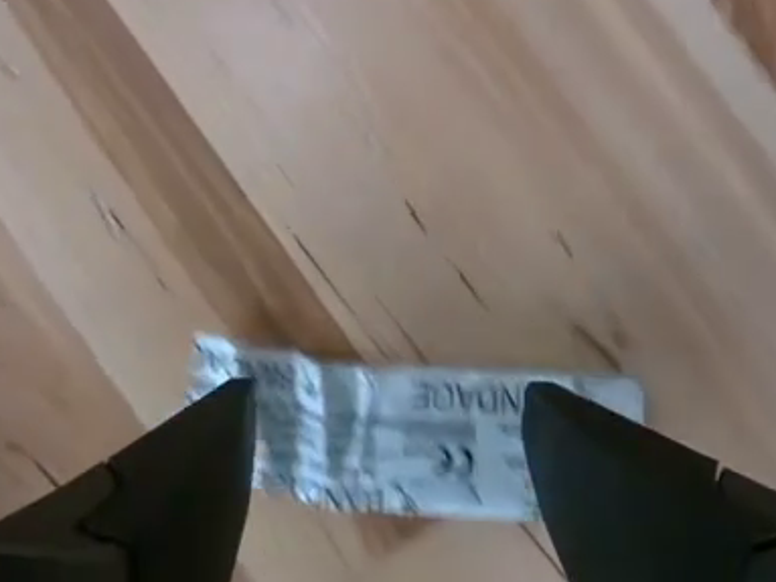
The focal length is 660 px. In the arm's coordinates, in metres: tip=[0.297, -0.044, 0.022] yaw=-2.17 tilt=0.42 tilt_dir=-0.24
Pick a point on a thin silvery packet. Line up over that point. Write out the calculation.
Thin silvery packet: pixel (392, 441)
Going straight down, the gripper lands at: (401, 412)
Offset right in the picture ≈ -0.002 m
Offset up in the picture ≈ -0.005 m
Picture right, in the arm's axes = (cos(yaw), sin(yaw)) = (cos(-2.17), sin(-2.17)) = (-0.564, -0.826)
Picture up, in the arm's axes = (-sin(yaw), cos(yaw)) = (0.826, -0.564)
Move = offset right × picture right + offset up × picture up = -0.002 × (-0.564, -0.826) + (-0.005) × (0.826, -0.564) = (-0.003, 0.004) m
New position = tip + move = (0.297, -0.044) + (-0.003, 0.004) = (0.294, -0.040) m
Length of the move = √((-0.003)² + 0.004²) = 0.005 m
Lined up before the move (within 0.02 m)? 0.005 < 0.02, so yes
